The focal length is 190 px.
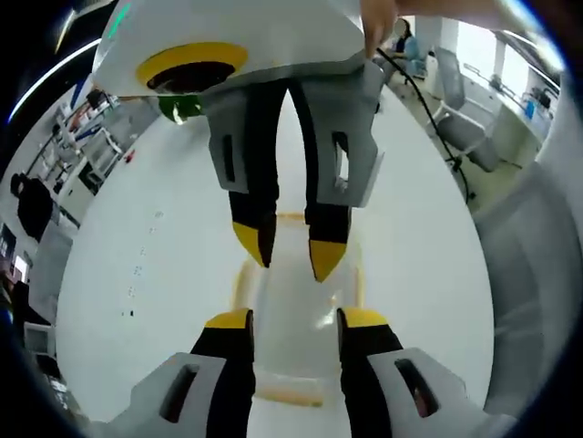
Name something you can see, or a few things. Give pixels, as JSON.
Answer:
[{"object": "broad white round table", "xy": [127, 275]}]

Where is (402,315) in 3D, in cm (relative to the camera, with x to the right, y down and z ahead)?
(12.8, 11.5, 18.8)

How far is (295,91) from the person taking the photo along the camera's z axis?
7.3 centimetres

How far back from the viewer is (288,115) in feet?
1.532

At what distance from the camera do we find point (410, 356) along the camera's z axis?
4.7cm

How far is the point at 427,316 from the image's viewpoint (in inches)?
7.04

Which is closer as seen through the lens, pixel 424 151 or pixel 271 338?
pixel 271 338

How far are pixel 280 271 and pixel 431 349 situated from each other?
227 mm

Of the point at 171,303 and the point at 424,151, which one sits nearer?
the point at 171,303

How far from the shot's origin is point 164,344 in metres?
0.190

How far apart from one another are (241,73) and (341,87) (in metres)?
0.042

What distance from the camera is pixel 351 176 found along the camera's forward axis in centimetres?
8.2

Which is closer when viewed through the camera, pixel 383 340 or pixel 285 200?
pixel 383 340

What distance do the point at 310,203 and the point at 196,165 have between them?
40.6 cm

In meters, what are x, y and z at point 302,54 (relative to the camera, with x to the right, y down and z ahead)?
(0.002, -0.059, 0.050)

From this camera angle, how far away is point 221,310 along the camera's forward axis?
218mm

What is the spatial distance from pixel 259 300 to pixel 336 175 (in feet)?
0.636

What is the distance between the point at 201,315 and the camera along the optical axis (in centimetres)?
21.6
